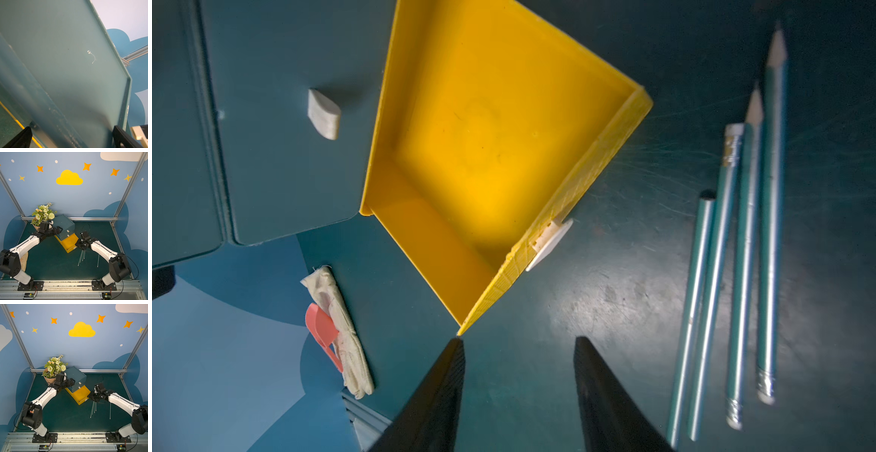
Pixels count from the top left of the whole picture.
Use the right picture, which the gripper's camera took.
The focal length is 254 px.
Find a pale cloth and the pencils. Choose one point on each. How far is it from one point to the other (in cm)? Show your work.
Pale cloth: at (344, 335), depth ~ 48.4 cm
Pencils: at (747, 251), depth ~ 13.5 cm
Offset in the image plane ~ 48.6 cm
Depth offset = 48.4 - 13.5 = 34.9 cm
Straight-line distance = sqrt(offset in the image plane**2 + depth offset**2) = sqrt(48.6**2 + 34.9**2) = 59.8 cm
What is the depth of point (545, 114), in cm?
18.1
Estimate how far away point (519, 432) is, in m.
0.270
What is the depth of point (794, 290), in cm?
13.0
